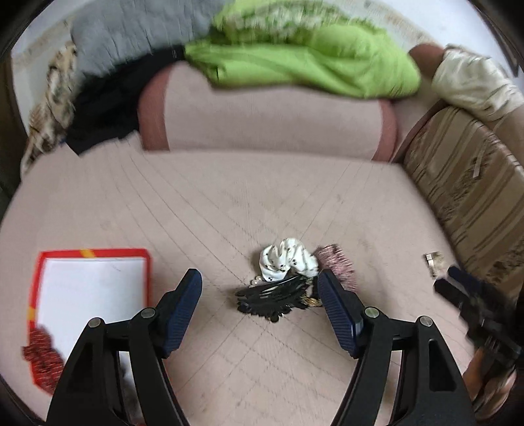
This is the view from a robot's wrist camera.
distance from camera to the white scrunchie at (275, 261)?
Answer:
28 cm
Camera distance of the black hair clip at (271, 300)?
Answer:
26 cm
